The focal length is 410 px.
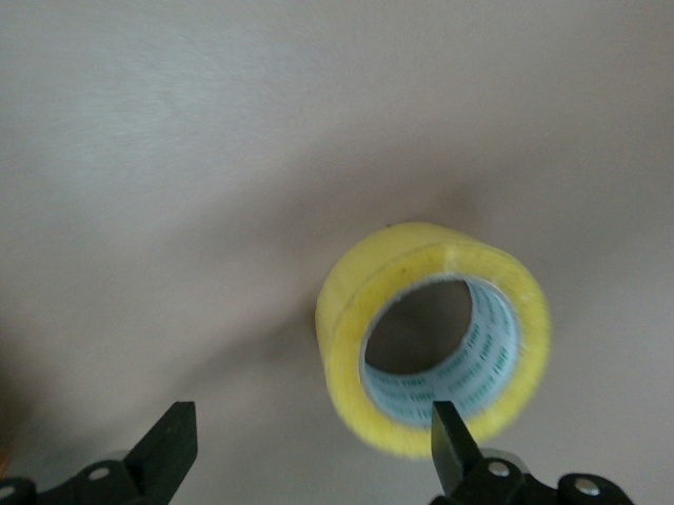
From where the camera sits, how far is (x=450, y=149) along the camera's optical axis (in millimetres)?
211

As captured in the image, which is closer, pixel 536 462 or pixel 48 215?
pixel 48 215

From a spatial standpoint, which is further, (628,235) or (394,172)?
(628,235)

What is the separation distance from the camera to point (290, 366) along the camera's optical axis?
0.740 feet

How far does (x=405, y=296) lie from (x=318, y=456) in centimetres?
11.0

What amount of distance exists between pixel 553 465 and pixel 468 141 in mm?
224

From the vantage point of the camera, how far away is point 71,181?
186 mm

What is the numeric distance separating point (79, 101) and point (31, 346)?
0.120 metres

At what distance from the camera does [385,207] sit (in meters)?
0.213

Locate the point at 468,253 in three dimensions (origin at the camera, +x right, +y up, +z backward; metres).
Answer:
(0.053, 0.002, -0.170)

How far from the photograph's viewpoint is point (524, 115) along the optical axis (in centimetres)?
21.3

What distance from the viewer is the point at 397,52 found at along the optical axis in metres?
0.195

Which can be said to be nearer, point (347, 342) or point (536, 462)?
point (347, 342)

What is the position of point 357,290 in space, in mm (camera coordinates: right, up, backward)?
(7, -14, -167)

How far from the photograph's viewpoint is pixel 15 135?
17.8cm

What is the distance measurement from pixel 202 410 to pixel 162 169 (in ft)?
0.426

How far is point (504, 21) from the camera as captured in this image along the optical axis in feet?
0.654

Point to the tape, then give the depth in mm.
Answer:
[363,316], 168 mm
